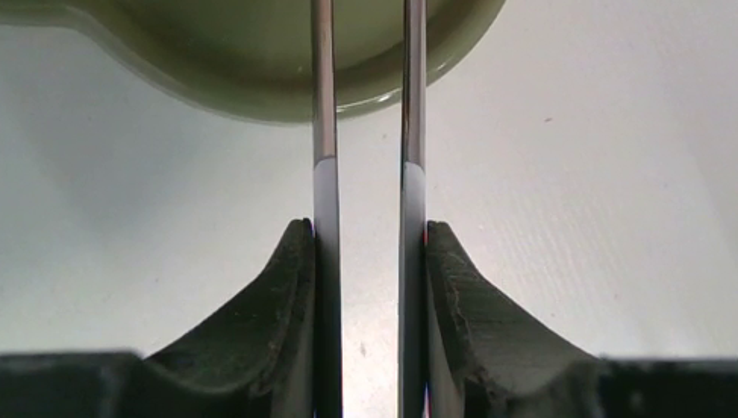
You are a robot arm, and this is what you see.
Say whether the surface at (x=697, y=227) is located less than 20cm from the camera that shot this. No
